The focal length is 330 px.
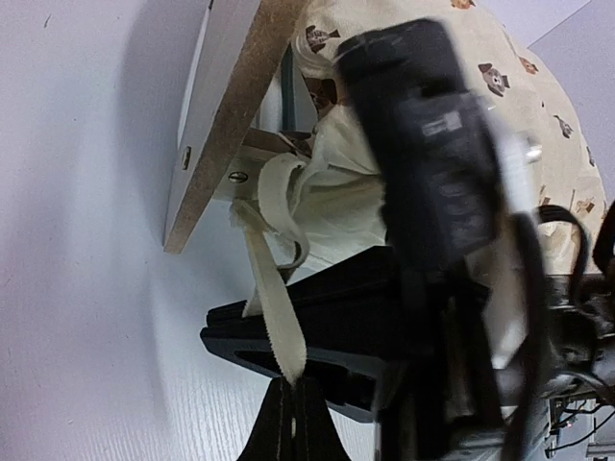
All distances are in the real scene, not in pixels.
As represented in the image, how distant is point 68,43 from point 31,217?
191mm

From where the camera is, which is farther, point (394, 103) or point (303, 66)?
point (303, 66)

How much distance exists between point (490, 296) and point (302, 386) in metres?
0.060

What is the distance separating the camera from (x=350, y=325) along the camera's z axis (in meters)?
0.101

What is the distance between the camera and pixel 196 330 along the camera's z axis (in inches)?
8.77

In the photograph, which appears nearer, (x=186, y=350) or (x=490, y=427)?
(x=490, y=427)

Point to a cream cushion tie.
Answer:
[270, 289]

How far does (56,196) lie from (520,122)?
0.357 m

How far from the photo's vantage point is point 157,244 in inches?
9.06

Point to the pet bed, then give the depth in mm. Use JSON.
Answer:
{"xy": [226, 115], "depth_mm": 101}

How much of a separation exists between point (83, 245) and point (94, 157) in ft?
0.244

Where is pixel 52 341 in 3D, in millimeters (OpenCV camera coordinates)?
(-167, 79, 170)

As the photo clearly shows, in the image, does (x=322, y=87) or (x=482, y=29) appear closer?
(x=322, y=87)

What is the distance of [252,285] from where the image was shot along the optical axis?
0.839 feet

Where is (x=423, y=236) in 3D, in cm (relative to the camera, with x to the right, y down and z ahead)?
(2.6, 0.2, 6.4)

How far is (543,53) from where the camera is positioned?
619 mm

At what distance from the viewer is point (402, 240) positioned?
0.069 metres

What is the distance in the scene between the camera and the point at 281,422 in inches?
2.71

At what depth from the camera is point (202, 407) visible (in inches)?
8.01
